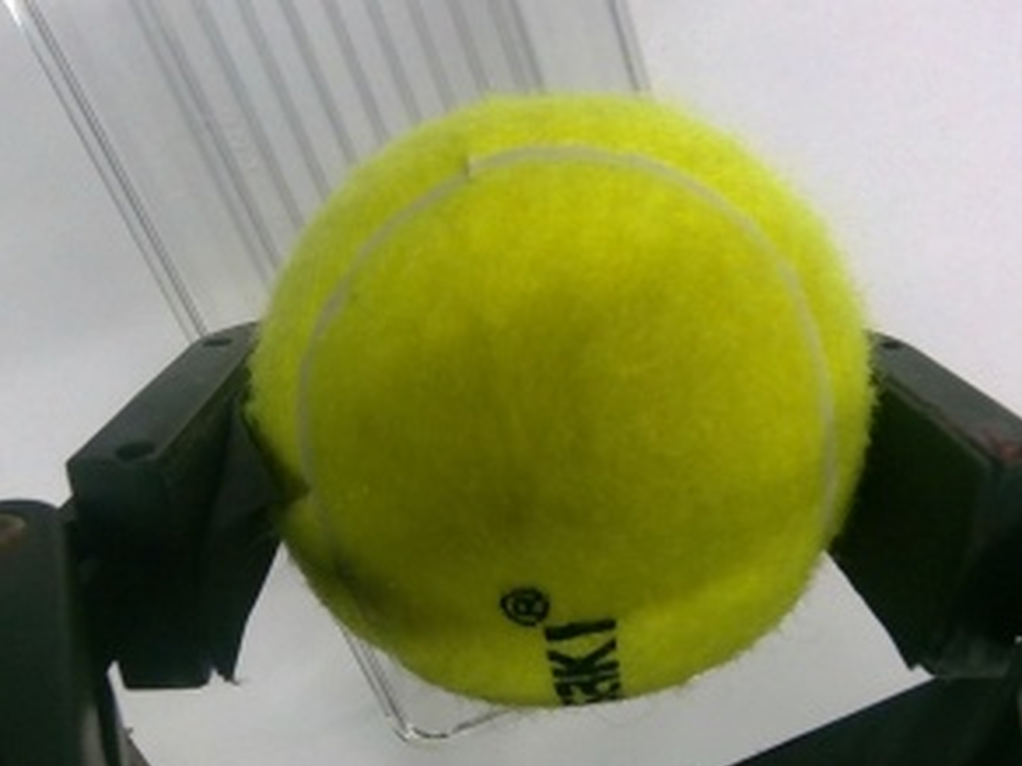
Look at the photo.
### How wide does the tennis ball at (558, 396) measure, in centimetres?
About 6.5 centimetres across.

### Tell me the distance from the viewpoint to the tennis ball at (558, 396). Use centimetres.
It's 7.5 centimetres away.

